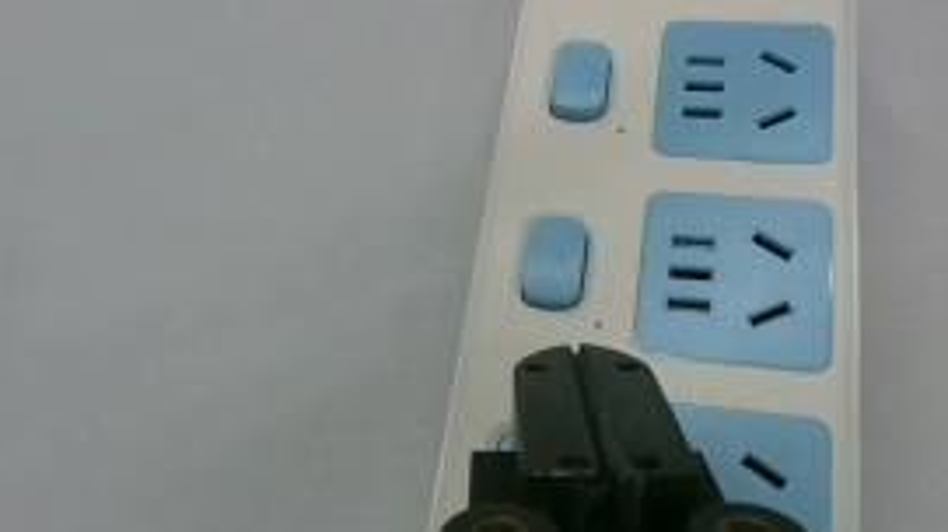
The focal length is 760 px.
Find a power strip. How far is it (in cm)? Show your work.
Pixel: (666, 243)
Endpoints: (477, 255), (855, 255)
Size in the image = 855 - 477 = 378 px
True size: about 7.0 cm
Distance from the camera = focal length * true size / size in the image = 760 * 7.0 / 378 = 14.1 cm
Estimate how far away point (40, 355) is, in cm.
18.3
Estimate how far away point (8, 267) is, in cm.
19.3
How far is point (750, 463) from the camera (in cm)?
12.6
